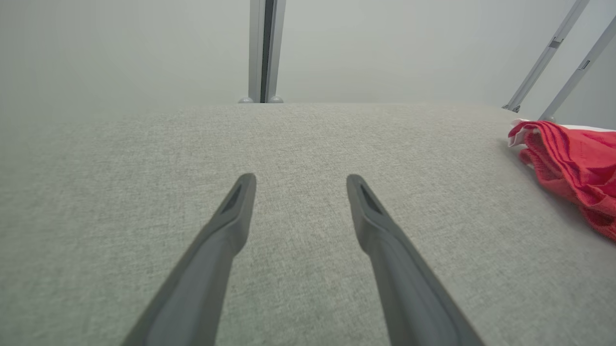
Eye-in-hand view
Between the metal post near (258, 47) and the point at (111, 251), the lens is nearest to the point at (111, 251).
The 3D distance between the point at (207, 31) and the metal post near (258, 47) comes to 0.105 meters.
The z-distance from the camera to the point at (71, 252) is 0.111 meters.
The photo places the point at (150, 293) at a depth of 0.104 meters.
The point at (207, 31) is at a depth of 0.447 meters.
